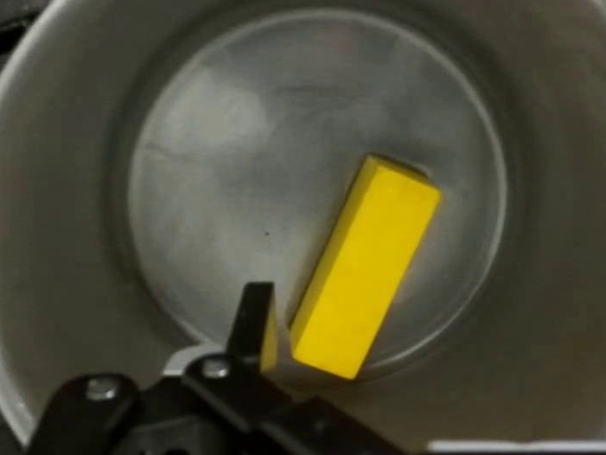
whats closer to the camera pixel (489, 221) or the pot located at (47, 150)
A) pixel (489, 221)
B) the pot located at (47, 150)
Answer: B
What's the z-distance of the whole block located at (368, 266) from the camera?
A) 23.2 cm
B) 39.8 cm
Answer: A
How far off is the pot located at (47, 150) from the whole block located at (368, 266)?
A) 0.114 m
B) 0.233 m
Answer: A
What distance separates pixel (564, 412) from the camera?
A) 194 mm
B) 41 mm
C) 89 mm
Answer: A
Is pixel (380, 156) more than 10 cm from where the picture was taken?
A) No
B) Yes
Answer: B
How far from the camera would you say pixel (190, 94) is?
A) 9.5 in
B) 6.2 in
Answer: A
